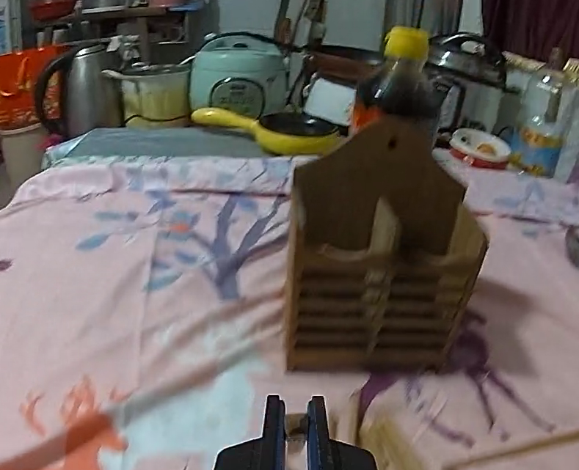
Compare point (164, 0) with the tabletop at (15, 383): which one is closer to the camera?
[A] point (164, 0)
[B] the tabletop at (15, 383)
B
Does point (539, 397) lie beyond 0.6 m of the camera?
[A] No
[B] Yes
A
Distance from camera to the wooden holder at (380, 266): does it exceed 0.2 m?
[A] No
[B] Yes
B
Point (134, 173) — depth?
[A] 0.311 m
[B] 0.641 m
B
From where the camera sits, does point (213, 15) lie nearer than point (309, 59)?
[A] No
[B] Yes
A
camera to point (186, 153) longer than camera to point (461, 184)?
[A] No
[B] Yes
B
